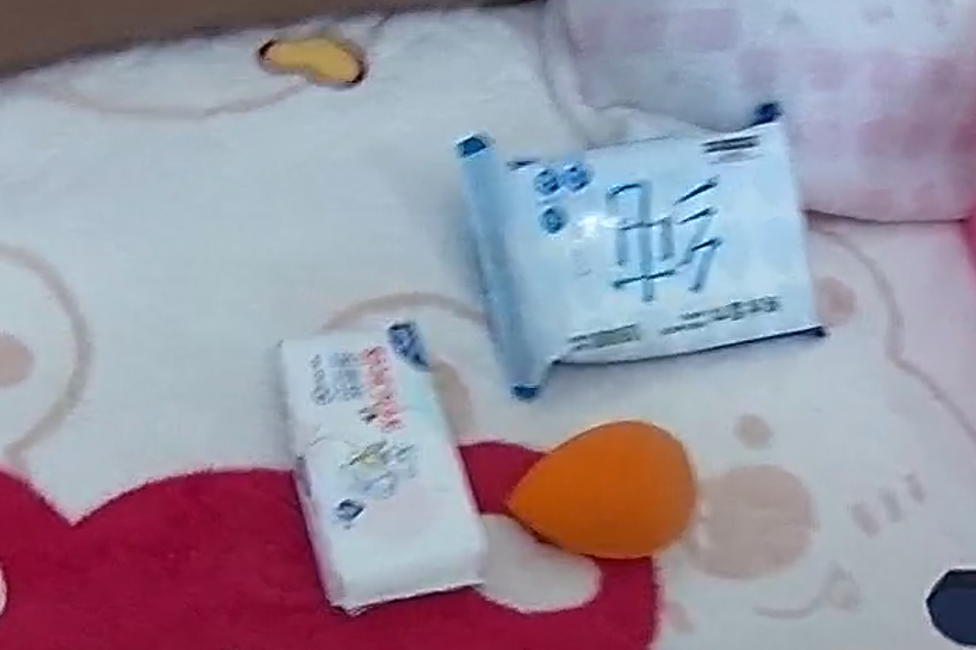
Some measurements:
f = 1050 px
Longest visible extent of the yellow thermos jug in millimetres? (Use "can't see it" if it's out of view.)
can't see it
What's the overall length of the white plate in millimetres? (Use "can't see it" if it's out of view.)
can't see it
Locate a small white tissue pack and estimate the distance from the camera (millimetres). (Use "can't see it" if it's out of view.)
(384, 471), 281 mm
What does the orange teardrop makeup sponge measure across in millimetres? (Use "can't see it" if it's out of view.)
Just about 38 mm.
